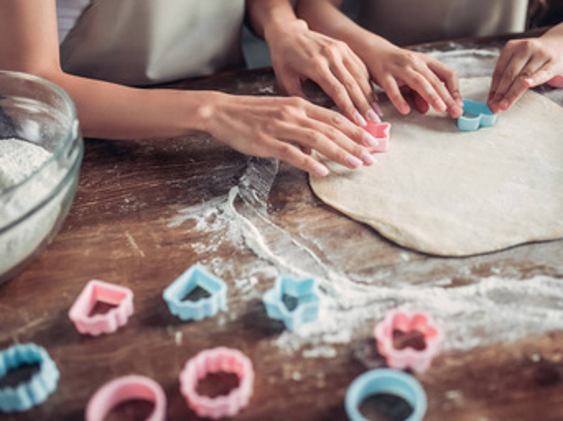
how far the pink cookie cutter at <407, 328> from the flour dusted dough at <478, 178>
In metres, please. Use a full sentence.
In the real scene, the pink cookie cutter at <407, 328> and the flour dusted dough at <478, 178> are separated by 0.213 m, point to point.

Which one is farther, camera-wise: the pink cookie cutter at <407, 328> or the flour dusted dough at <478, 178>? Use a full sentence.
Comparing the flour dusted dough at <478, 178> and the pink cookie cutter at <407, 328>, the more distant object is the flour dusted dough.

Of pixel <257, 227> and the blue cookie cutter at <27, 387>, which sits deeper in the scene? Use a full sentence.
From the camera's viewpoint, the farther of pixel <257, 227> and the blue cookie cutter at <27, 387> is pixel <257, 227>.

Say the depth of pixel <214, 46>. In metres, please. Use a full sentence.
Pixel <214, 46> appears at a camera distance of 1.153 m.

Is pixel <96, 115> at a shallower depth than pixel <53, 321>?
No.

